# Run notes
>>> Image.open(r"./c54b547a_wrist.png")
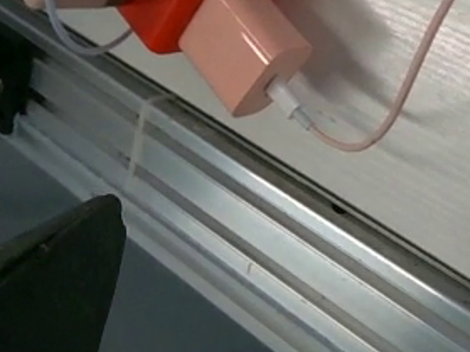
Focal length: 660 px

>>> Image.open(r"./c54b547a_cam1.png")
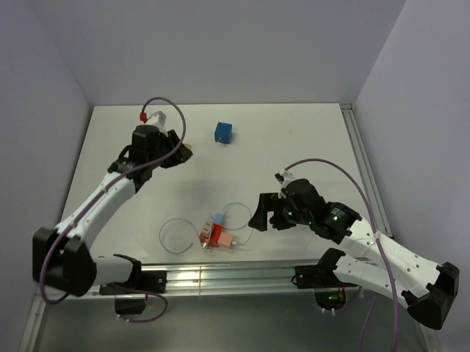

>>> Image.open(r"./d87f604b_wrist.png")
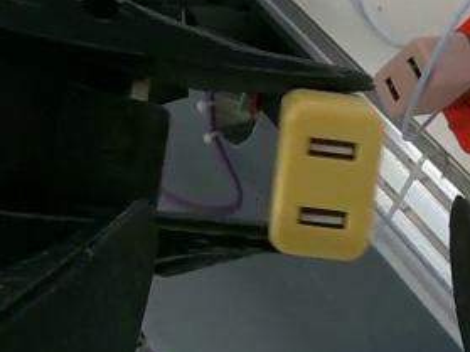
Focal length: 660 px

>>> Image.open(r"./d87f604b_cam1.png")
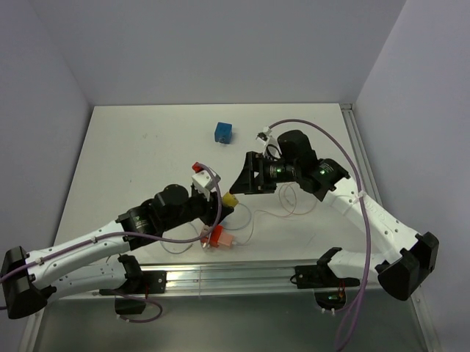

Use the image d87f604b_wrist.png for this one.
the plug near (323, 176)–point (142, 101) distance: 84 mm.
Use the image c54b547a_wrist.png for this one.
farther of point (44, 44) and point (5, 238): Point (5, 238).
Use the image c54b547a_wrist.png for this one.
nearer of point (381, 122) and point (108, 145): Point (381, 122).
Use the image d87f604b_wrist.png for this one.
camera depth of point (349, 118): 170 mm.
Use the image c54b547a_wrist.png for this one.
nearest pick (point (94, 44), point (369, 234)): Point (369, 234).
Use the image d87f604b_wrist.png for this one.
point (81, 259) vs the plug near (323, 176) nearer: Point (81, 259).
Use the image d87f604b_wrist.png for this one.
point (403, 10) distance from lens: 424 mm.
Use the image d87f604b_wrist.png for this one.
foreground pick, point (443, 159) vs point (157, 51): Point (157, 51).
